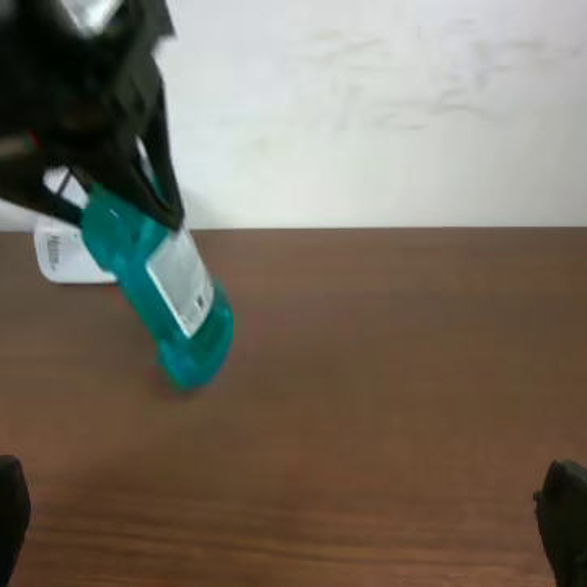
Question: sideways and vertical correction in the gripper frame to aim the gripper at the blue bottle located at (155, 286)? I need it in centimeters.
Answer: 7.1 cm to the left; 4.8 cm down.

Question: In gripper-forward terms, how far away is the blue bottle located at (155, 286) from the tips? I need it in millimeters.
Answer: Roughly 196 mm.

